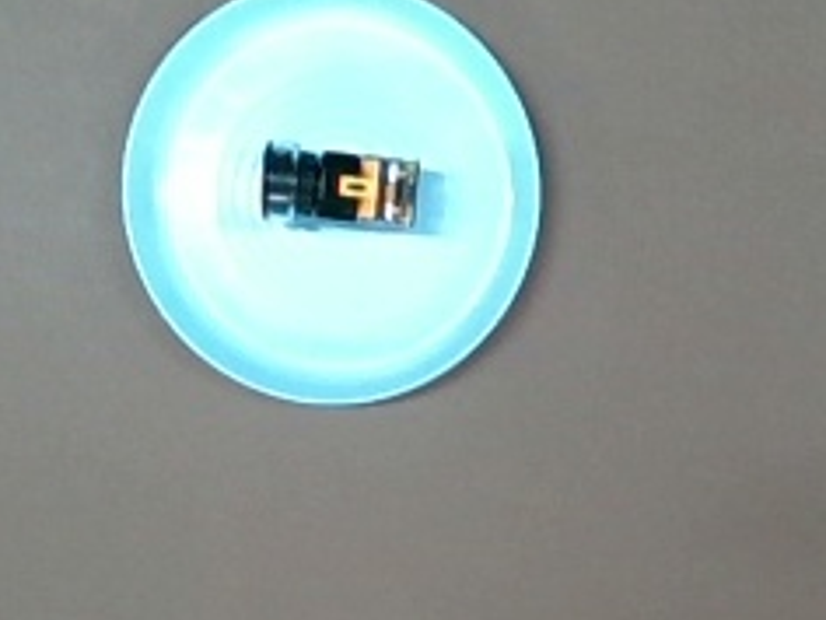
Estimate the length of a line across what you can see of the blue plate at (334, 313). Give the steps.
Real size: about 18.3 cm
Edge pixels: (124, 192), (537, 192)
Apparent size = 537 - 124 = 413 px
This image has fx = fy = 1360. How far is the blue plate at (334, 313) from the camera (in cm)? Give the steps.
Depth = focal length * real size / apparent size = 1360 * 18.3 / 413 = 60.3 cm
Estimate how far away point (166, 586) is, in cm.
64.4
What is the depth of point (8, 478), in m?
0.638
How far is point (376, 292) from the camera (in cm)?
61.3
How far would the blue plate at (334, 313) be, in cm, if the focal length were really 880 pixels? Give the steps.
Depth = focal length * real size / apparent size = 880 * 18.3 / 413 = 39.0 cm
